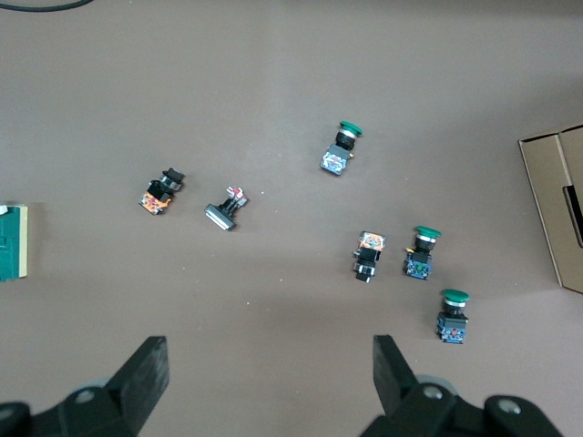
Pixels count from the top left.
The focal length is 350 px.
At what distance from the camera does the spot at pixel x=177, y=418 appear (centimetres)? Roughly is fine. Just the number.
60
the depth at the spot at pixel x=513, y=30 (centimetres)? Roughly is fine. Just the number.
54
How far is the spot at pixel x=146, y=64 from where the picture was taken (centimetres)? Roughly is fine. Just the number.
57
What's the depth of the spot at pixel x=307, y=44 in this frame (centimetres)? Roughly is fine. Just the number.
56
